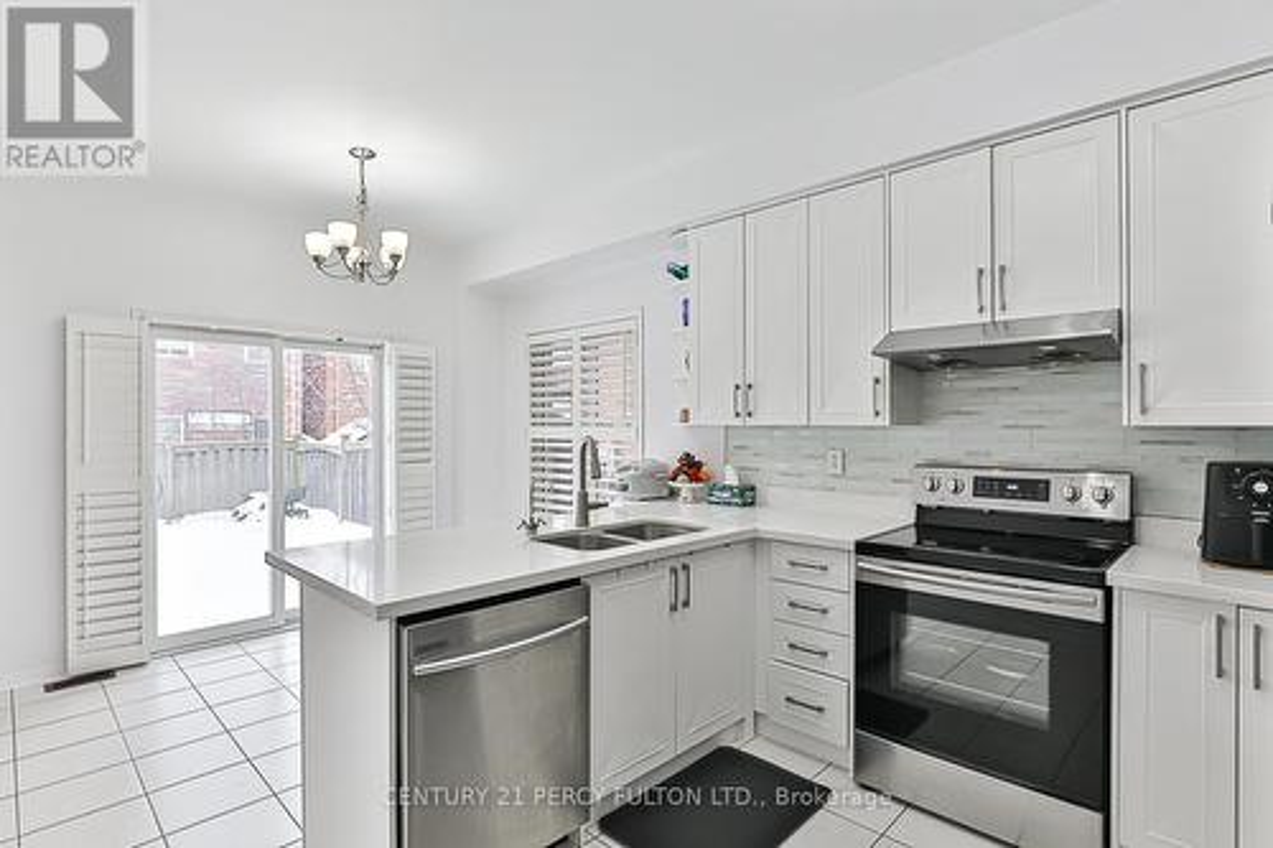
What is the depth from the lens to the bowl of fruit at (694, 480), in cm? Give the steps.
Edges: (689, 452), (689, 503)
Real span parallel to the image plane ~ 29.2 cm
Span in pixels = 503 - 452 = 51 px
Focal length ~ 650 px
Depth = focal length * real span / span in pixels = 650 * 29.2 / 51 = 372.2 cm
